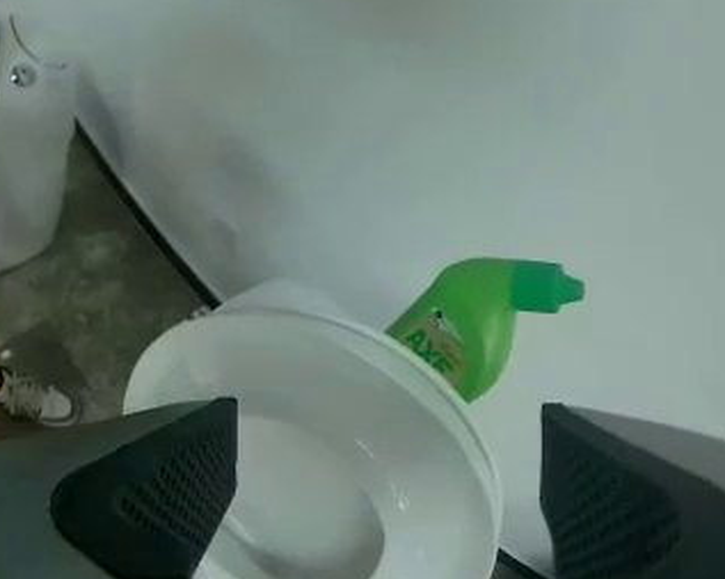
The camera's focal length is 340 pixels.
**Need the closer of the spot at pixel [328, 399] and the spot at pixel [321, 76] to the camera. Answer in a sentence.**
From the camera's viewpoint, the closer of the spot at pixel [328, 399] and the spot at pixel [321, 76] is the spot at pixel [328, 399].

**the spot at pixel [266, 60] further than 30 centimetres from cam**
Yes

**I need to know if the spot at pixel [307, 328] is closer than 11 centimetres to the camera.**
No

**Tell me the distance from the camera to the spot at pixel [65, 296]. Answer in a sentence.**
From the viewpoint of this photo, the spot at pixel [65, 296] is 82.8 centimetres away.

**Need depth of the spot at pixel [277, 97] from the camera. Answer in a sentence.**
Relative to the camera, the spot at pixel [277, 97] sits at a depth of 48.8 centimetres.

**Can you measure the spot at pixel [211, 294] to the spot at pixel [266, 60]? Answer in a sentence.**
The distance of the spot at pixel [211, 294] from the spot at pixel [266, 60] is about 69.5 centimetres.

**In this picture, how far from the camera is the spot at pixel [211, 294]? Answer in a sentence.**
The distance between the lens and the spot at pixel [211, 294] is 97.6 centimetres.

